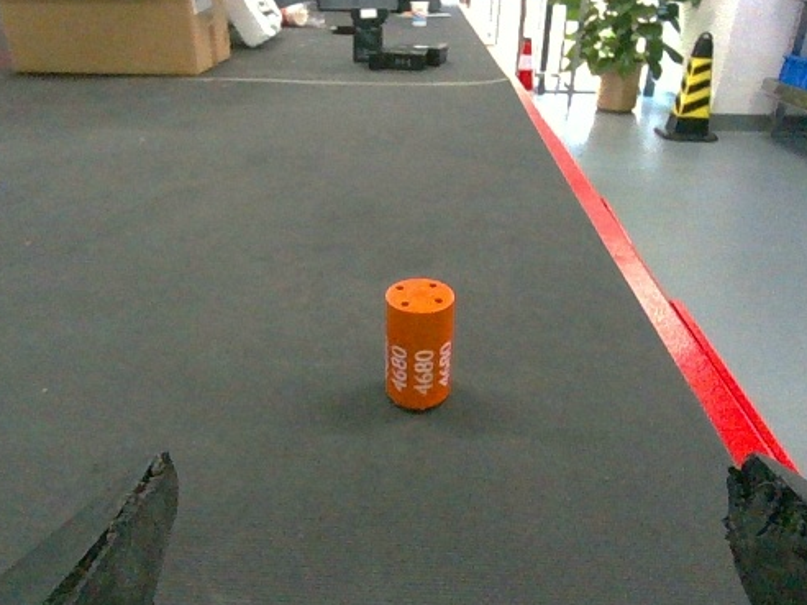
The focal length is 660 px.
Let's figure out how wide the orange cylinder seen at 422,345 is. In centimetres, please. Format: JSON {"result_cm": 4.3}
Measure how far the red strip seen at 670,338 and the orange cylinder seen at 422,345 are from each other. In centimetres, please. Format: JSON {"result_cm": 23.5}
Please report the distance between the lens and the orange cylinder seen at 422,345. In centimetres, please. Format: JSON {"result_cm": 41.5}
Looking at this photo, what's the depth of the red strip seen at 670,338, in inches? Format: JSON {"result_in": 20.8}
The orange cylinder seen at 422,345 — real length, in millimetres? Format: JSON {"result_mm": 88}
